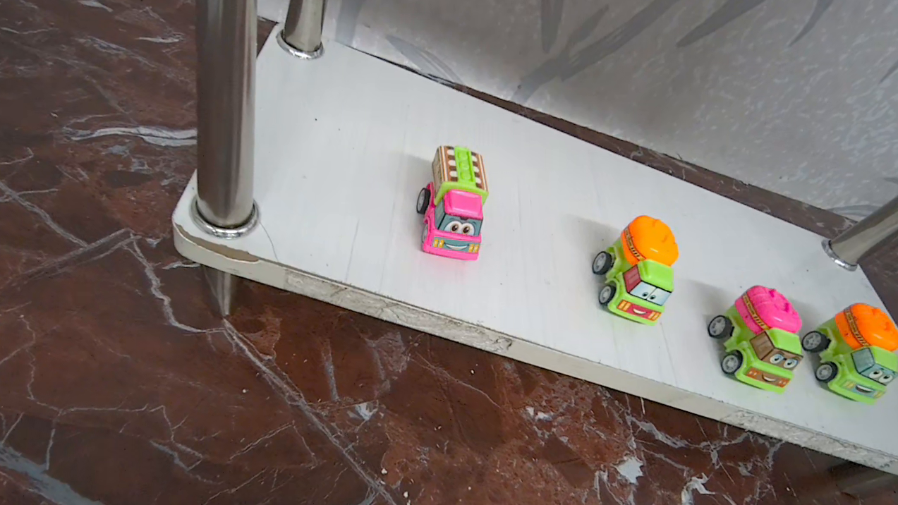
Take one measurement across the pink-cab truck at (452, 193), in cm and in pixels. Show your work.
True size ≈ 5.5 cm
Endpoints: (444, 256), (459, 146)
Size in the image = √((459 - 444)² + (256 - 146)²) = 111 px
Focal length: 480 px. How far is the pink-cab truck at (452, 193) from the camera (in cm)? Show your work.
Distance = focal length × true size / size in the image = 480 × 5.5 / 111 = 23.8 cm
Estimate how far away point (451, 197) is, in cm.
23.4
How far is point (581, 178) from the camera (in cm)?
33.8
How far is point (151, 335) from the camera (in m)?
0.251
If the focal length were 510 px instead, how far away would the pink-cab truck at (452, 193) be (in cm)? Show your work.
Distance = focal length × true size / size in the image = 510 × 5.5 / 111 = 25.3 cm
